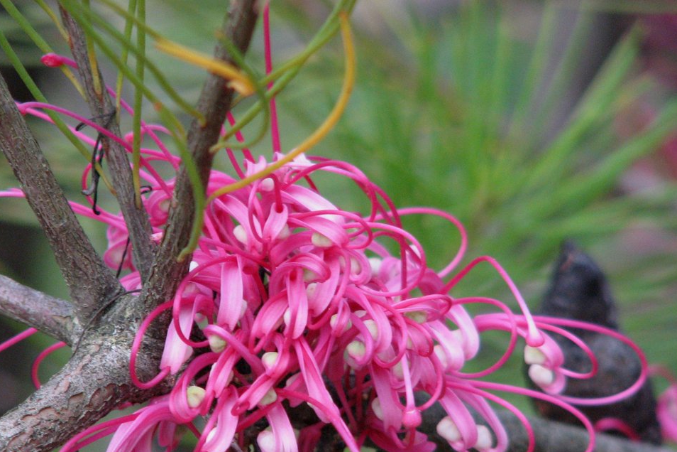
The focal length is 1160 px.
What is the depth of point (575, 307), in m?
0.167
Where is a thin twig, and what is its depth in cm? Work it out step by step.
Pixel: (112, 150)
Opposite edges: (61, 7), (145, 281)
Apparent size = sqrt((145 - 61)^2 + (281 - 7)^2) = 287 px
Real size ≈ 3.0 cm
Distance = focal length * real size / apparent size = 1160 * 3.0 / 287 = 12.1 cm
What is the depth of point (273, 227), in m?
0.125
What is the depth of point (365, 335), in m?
0.125
